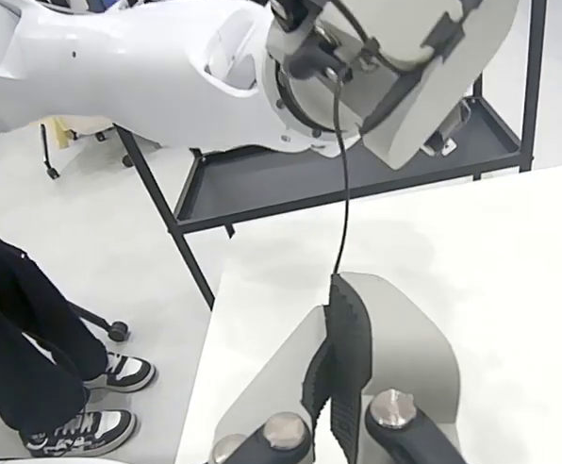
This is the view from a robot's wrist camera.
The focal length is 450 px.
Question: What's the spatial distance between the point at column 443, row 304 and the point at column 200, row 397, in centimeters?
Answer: 20.9

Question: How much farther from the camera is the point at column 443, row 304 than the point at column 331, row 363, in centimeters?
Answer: 26.2

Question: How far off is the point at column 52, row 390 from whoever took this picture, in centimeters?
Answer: 84.4

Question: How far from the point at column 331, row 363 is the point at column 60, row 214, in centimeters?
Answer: 186.8

